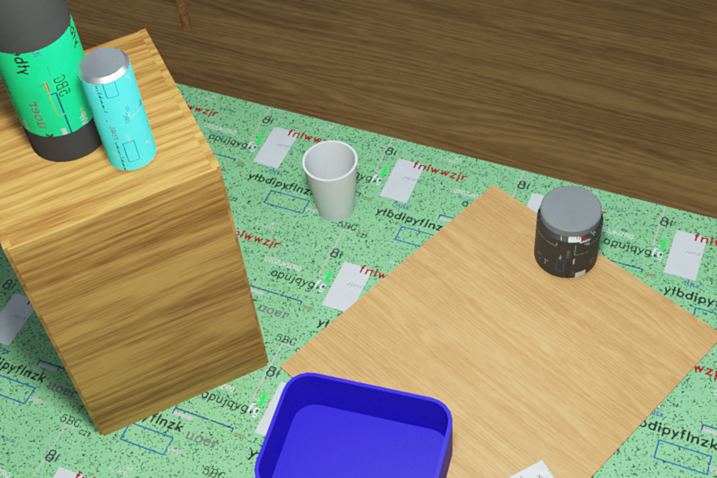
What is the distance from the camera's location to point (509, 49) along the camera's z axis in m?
3.11

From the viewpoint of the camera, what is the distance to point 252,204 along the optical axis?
65.01 inches

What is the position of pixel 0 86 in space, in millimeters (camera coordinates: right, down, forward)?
(-418, -178, 1272)

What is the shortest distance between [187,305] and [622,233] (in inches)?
25.43

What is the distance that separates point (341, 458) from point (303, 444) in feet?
0.17

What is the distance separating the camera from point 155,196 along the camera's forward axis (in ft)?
3.78

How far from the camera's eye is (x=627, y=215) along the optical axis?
62.47 inches

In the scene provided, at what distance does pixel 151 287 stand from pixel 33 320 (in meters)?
0.37

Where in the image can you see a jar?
[568, 231]

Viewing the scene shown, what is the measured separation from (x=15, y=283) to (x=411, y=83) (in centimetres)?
167.9

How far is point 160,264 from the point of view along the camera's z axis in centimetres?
123.1

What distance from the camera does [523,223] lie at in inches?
62.48

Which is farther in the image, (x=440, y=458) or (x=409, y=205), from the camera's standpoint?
(x=409, y=205)

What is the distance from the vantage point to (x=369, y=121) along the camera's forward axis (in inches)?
116.93

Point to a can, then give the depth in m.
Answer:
[117, 108], 1.097 m

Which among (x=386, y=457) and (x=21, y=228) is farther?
(x=386, y=457)

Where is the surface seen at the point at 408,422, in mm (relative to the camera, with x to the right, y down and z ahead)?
(63, 233, 1387)

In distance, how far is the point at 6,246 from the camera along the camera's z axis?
111.6cm

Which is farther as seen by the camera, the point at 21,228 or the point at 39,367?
the point at 39,367
